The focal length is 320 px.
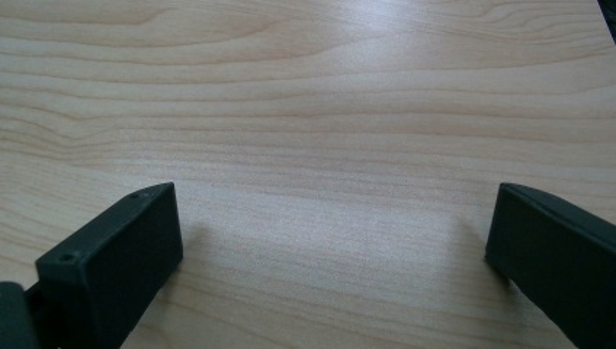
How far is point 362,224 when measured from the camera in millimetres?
101

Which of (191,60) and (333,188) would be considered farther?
(191,60)

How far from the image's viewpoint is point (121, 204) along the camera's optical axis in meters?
0.072

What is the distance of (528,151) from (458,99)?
31 mm

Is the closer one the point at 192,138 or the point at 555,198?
the point at 555,198

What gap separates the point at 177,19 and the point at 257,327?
0.136 metres

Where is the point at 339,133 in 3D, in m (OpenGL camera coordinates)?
(0.012, 0.015, -0.117)

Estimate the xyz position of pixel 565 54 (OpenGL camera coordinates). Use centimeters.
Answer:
(11.1, 5.1, -13.4)

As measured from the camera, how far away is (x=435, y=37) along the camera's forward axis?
13.9 cm

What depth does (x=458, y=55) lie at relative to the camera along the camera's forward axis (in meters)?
0.134

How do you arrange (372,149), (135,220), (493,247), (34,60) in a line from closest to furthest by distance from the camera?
(135,220)
(493,247)
(372,149)
(34,60)

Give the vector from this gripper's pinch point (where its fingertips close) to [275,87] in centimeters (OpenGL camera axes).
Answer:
(-2.1, 4.1, -1.4)

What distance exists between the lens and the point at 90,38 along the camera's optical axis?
140 mm

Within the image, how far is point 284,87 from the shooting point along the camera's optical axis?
0.126 m

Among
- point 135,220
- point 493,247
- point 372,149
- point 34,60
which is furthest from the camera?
point 34,60

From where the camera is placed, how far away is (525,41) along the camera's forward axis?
0.451 ft

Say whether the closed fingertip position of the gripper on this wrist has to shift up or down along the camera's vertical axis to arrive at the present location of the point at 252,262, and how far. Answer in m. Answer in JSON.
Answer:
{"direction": "down", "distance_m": 0.020}

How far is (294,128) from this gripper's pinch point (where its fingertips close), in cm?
2.8

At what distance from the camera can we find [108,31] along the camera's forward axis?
0.465 ft

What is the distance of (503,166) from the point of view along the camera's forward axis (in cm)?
11.0

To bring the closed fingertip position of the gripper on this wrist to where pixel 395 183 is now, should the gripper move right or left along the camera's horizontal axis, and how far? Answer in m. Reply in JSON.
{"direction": "right", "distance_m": 0.021}

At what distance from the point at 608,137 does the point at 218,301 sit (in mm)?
147

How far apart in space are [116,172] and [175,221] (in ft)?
0.147

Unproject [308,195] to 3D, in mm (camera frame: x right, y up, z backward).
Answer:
(1, -7, -105)

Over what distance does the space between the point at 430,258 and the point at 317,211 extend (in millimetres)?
38

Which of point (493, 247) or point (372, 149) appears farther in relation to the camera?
point (372, 149)

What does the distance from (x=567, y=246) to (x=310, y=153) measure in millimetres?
75
